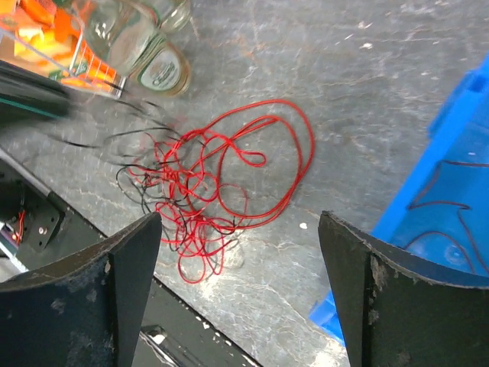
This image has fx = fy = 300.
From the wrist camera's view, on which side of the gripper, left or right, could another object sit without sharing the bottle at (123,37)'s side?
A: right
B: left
A
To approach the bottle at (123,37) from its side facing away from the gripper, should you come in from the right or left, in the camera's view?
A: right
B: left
B
